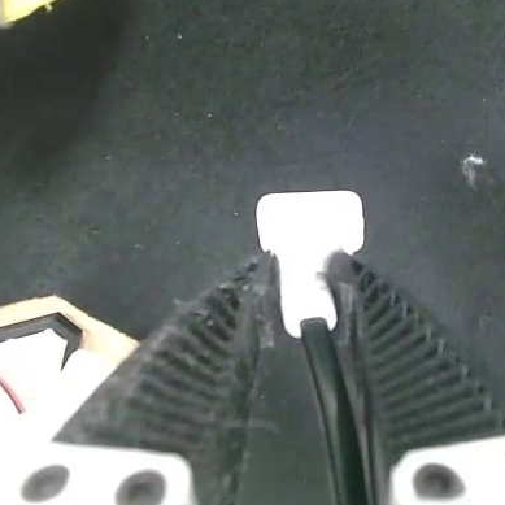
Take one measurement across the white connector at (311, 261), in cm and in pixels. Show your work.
Real span ≈ 2.9 cm
Endpoints: (309, 192), (314, 317)
Span in pixels = √((314 − 309)² + (317 − 192)²) = 125 px
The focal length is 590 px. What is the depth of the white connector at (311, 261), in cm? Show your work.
Distance from the camera = focal length × real span / span in pixels = 590 × 2.9 / 125 = 13.7 cm
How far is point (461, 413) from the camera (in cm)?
8.6
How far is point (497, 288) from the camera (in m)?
0.268
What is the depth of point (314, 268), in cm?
13.5
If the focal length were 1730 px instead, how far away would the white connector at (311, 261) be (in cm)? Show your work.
Distance from the camera = focal length × real span / span in pixels = 1730 × 2.9 / 125 = 40.1 cm
